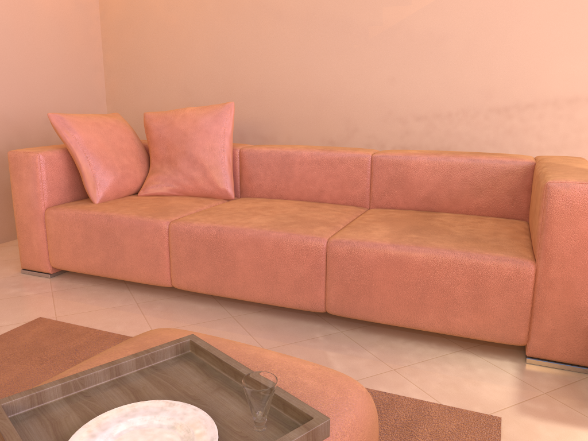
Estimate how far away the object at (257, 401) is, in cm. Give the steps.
Opposite edges: (269, 372), (255, 429)
Physical size ≈ 10.1 cm
Apparent size = √((269 - 255)² + (429 - 372)²) = 59 px
Focal length ≈ 510 px
Distance = focal length × physical size / apparent size = 510 × 10.1 / 59 = 87.3 cm
